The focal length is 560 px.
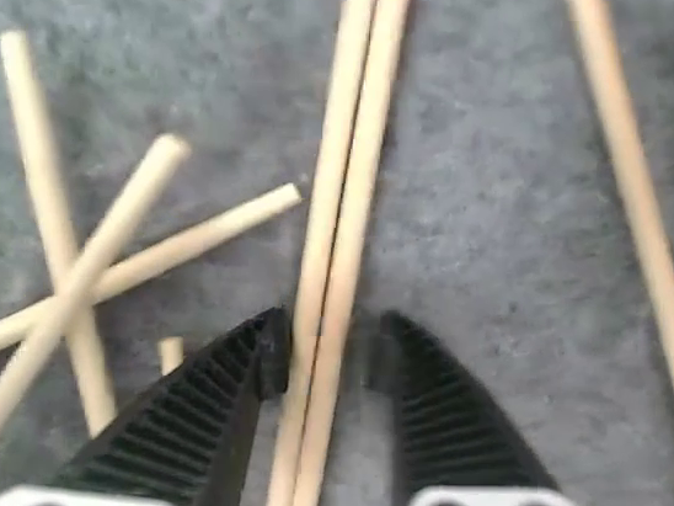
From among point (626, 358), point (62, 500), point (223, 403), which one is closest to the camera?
point (62, 500)

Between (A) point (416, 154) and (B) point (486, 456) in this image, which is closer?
(B) point (486, 456)

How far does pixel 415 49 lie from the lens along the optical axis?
122mm

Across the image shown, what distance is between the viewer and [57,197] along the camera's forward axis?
0.406ft

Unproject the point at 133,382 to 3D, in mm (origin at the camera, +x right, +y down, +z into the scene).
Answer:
(-51, 32, 140)

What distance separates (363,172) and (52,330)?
0.079m

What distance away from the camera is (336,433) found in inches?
5.60

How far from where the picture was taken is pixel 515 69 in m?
0.121

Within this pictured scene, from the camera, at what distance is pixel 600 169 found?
12.7 centimetres

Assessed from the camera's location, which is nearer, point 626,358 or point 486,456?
point 486,456

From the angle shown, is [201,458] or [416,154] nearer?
[201,458]

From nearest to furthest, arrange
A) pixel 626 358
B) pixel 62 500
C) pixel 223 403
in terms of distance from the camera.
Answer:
pixel 62 500 < pixel 223 403 < pixel 626 358

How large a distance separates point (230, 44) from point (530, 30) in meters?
0.064

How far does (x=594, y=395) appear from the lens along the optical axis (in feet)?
0.451

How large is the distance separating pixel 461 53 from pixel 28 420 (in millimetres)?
137

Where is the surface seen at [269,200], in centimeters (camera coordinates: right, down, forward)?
(-1.5, -1.2, 12.7)

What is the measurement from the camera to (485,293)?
13.6 cm

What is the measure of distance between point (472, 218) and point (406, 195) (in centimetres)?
1.6

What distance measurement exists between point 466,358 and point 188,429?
73 mm

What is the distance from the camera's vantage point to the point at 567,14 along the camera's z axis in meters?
0.118

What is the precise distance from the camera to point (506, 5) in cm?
11.7

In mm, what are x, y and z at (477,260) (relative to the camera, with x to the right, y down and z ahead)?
(33, 2, 134)

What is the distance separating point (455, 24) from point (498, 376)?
0.083m
